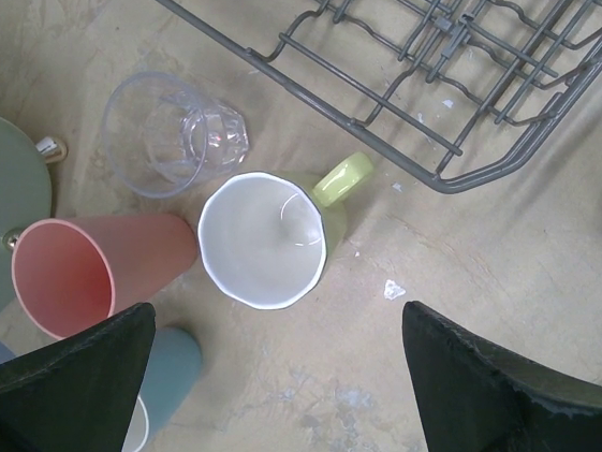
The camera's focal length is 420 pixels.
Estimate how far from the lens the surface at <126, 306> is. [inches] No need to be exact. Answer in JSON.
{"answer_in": 11}
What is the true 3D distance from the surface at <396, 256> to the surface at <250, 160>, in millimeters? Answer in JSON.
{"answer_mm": 148}
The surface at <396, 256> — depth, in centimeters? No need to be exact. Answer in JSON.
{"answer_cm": 34}
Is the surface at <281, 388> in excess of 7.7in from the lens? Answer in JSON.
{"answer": true}
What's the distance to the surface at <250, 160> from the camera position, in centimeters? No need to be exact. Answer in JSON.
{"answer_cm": 36}
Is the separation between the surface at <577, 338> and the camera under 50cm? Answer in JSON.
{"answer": true}
